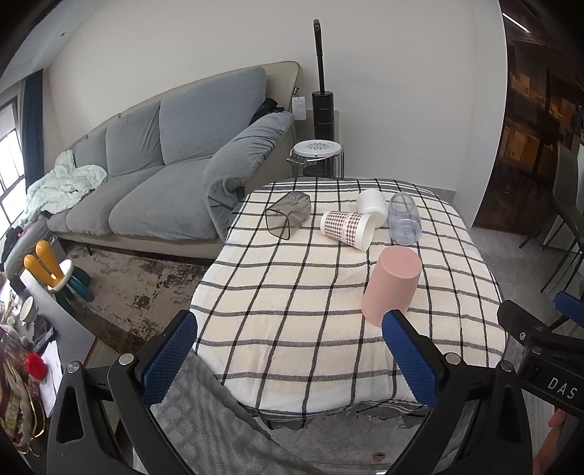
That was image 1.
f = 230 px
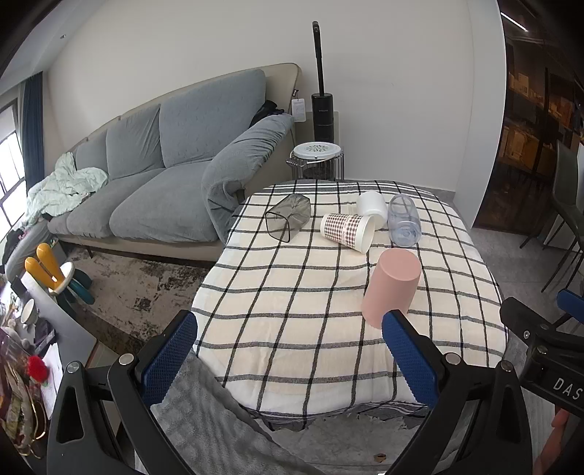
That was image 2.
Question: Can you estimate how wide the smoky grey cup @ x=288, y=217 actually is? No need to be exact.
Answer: 7cm.

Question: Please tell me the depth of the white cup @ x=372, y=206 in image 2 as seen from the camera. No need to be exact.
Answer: 43cm.

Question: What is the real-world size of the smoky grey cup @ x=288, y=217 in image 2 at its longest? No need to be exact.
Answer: 11cm.

